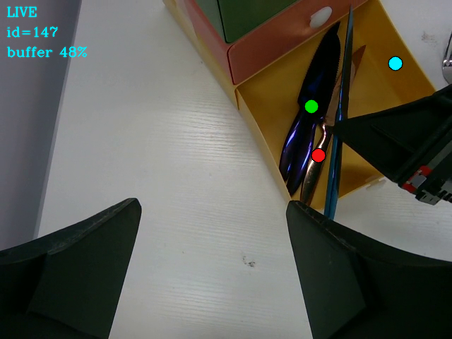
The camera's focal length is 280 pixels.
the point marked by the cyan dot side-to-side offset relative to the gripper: 202 mm to the right
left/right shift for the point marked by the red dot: 119 mm to the right
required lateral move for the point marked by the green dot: right
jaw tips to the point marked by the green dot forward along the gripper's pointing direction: 198 mm
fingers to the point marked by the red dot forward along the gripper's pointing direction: 146 mm
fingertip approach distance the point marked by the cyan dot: 214 mm
